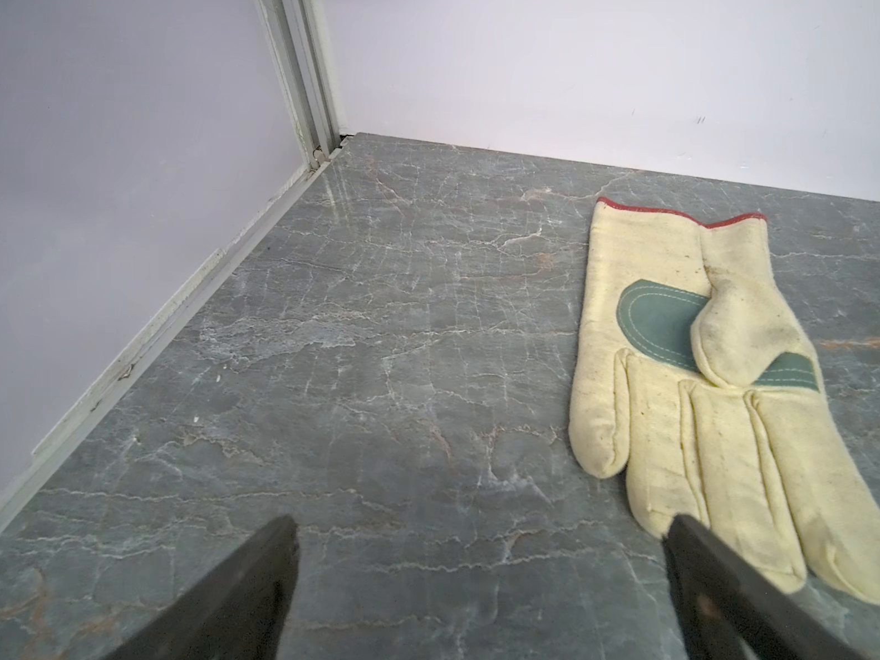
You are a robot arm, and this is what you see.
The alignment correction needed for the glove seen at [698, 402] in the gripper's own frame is 12 centimeters right and 4 centimeters down.
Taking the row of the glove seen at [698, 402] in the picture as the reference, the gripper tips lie below it.
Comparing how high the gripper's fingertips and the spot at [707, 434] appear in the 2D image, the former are lower.
